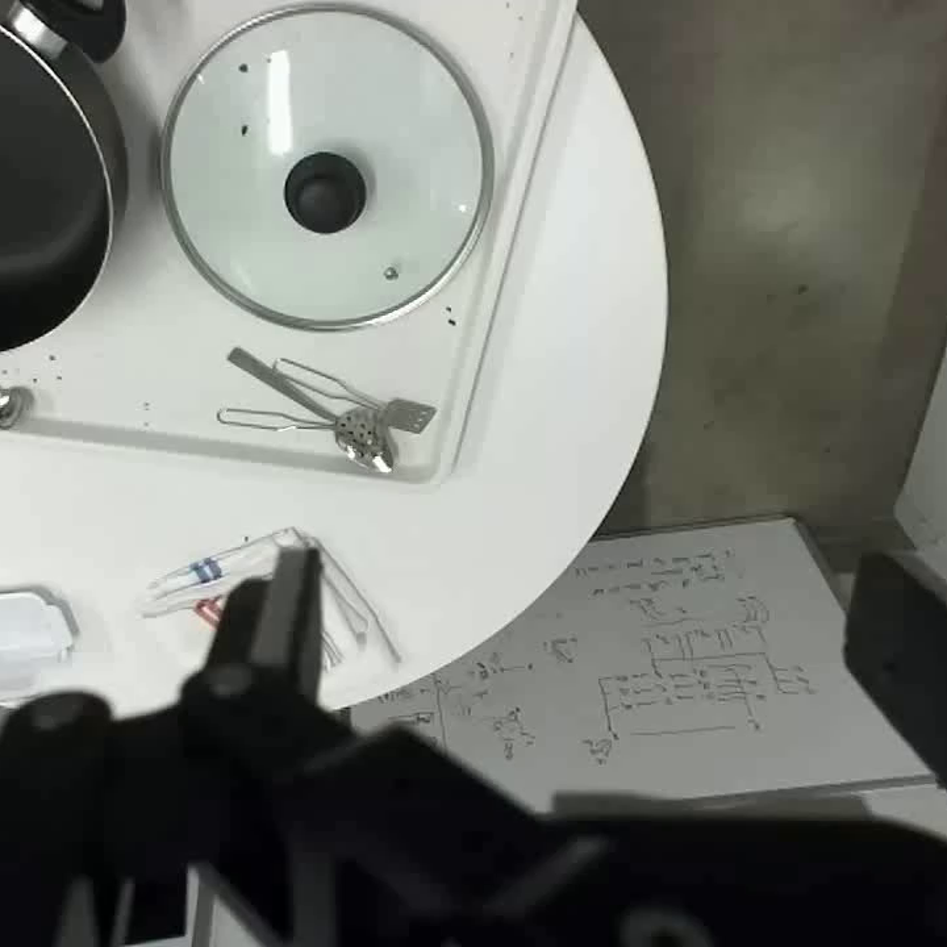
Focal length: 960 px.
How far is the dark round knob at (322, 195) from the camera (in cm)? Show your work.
Actual size ≈ 5.7 cm
Endpoints: (297, 221), (354, 164)
Apparent size = √((354 - 297)² + (221 - 164)²) = 81 px
Depth = focal length × actual size / apparent size = 960 × 5.7 / 81 = 67.6 cm
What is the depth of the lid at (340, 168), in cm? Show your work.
Actual size ≈ 24.6 cm
Endpoints: (164, 154), (491, 181)
Apparent size = √((491 - 164)² + (181 - 154)²) = 328 px
Depth = focal length × actual size / apparent size = 960 × 24.6 / 328 = 72.0 cm
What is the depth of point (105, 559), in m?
0.929
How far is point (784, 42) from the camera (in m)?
1.301
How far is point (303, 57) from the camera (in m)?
0.681
